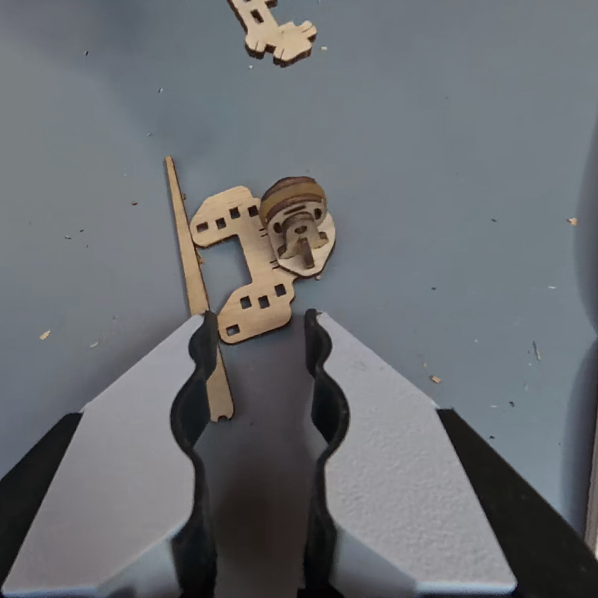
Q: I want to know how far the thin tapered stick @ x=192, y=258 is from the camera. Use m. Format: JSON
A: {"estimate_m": 0.164}
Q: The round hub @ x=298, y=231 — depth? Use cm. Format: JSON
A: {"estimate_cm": 15.3}
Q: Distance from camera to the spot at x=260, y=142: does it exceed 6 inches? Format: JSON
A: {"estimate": true}
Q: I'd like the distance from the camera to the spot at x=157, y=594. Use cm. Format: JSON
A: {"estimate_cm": 6.3}
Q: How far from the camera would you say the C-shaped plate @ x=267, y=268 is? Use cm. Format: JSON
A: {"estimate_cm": 16.0}
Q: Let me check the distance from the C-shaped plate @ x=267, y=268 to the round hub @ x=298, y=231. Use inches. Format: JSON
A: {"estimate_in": 0.7}
